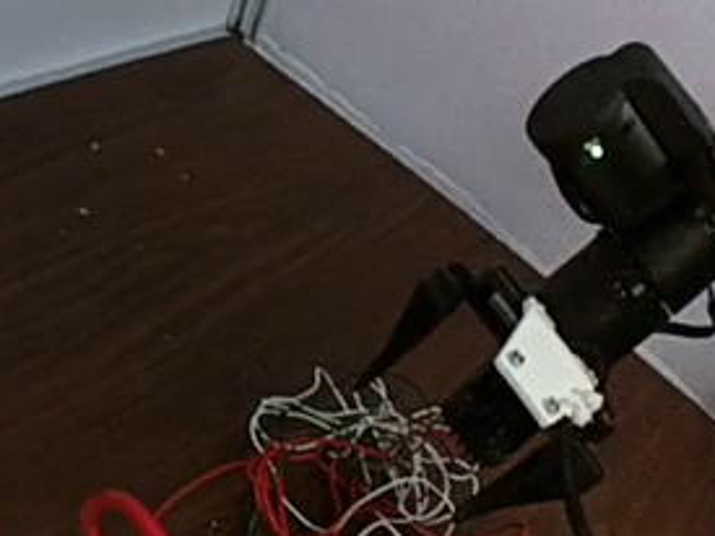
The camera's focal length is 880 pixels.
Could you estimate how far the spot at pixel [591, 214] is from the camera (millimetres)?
398mm
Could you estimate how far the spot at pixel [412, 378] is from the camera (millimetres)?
645mm
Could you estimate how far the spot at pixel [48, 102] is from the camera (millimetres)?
748mm
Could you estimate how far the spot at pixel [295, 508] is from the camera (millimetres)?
538mm
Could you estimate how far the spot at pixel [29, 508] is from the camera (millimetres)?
470mm
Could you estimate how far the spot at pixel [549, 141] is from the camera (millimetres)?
382mm
